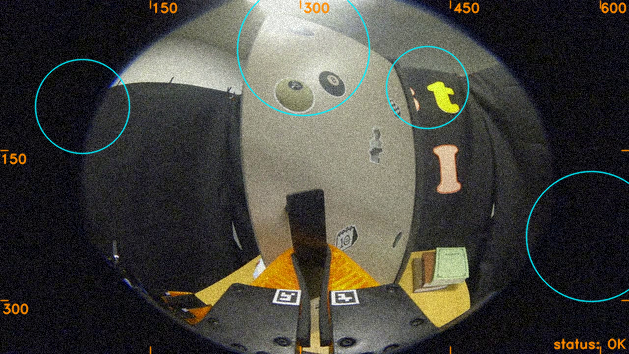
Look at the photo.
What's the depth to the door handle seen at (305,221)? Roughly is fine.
approx. 5 in
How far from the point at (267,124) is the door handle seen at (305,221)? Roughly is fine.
approx. 4 in
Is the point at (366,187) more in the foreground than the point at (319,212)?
no
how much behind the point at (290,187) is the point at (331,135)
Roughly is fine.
approx. 1 in
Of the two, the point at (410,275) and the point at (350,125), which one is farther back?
the point at (410,275)
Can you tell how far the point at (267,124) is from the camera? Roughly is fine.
approx. 5 in
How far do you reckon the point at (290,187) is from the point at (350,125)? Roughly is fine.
approx. 4 in
